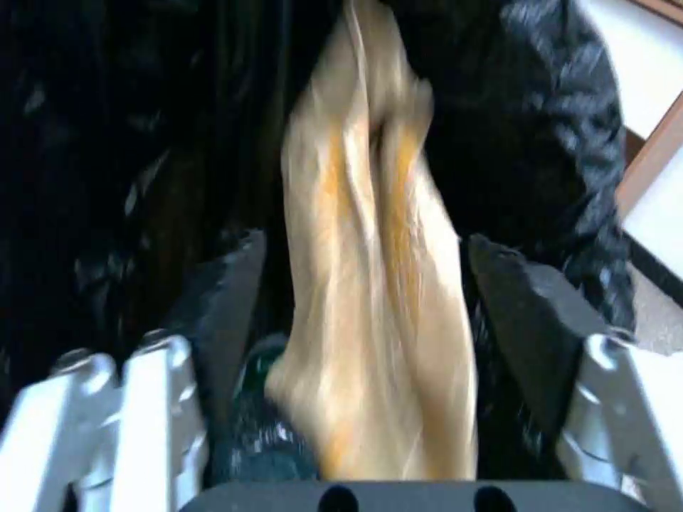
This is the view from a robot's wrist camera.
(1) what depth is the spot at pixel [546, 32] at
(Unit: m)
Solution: 0.136
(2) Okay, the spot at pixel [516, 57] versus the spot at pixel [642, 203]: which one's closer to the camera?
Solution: spot at pixel [516, 57]
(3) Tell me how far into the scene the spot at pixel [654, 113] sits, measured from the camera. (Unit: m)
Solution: 0.694
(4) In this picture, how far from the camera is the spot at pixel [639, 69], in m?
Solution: 0.701
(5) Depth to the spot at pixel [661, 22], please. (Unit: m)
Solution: 0.667
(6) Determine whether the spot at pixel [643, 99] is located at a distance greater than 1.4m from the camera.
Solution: no
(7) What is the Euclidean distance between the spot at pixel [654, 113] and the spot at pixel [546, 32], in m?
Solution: 0.796
